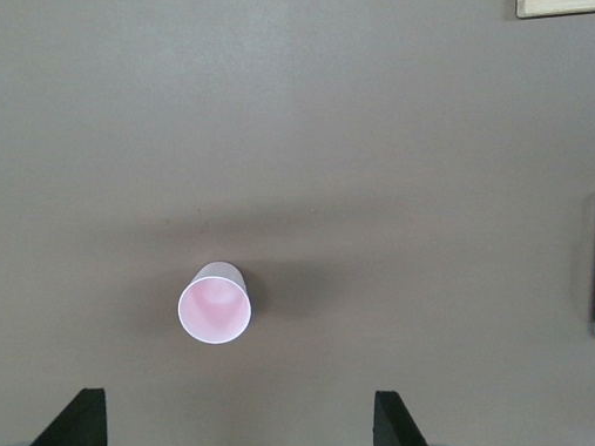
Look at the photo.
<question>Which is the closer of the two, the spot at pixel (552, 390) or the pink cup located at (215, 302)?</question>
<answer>pink cup located at (215, 302)</answer>
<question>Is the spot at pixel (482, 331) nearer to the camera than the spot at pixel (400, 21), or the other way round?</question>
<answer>spot at pixel (400, 21)</answer>
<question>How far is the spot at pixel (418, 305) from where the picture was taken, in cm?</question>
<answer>58.1</answer>
